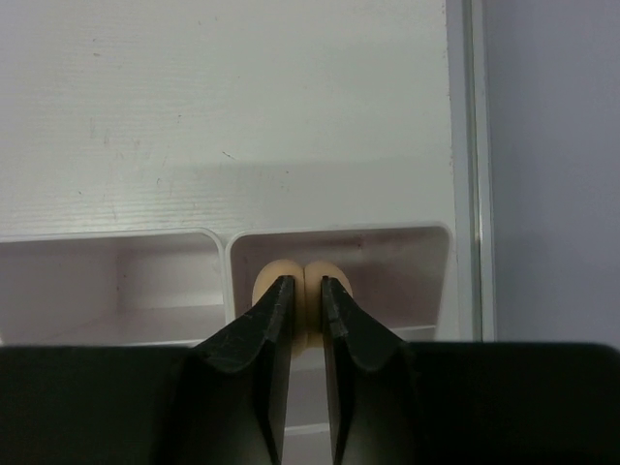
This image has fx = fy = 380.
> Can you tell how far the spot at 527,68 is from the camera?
305 mm, roughly.
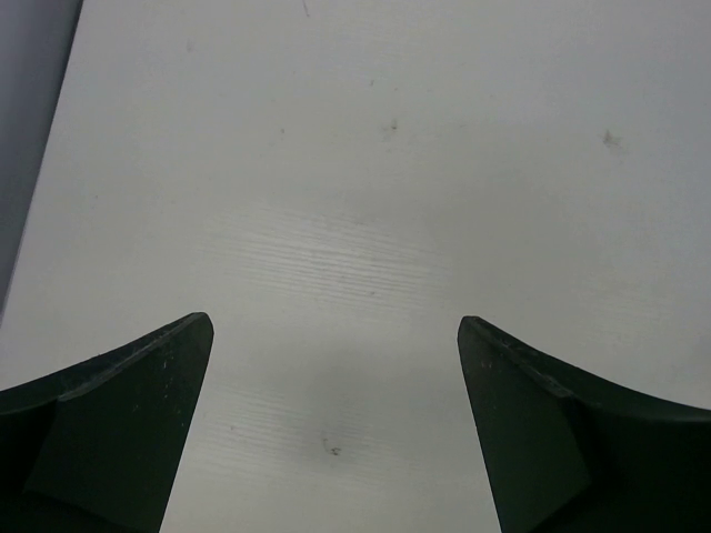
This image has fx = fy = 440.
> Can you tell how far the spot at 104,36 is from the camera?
374 mm, roughly.
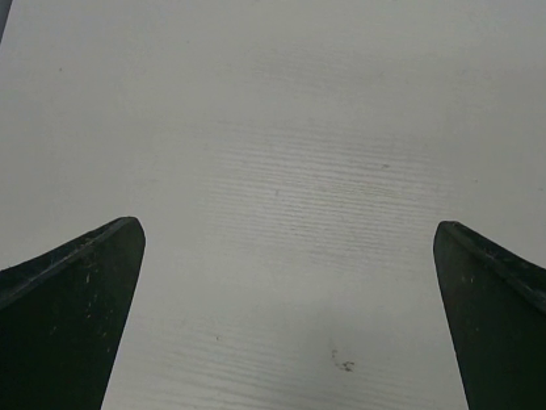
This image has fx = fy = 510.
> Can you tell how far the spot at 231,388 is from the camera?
332 mm, roughly.
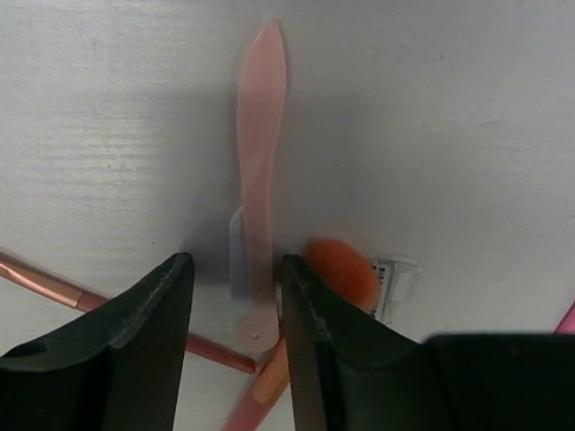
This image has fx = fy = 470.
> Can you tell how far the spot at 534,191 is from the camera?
146 mm, roughly.
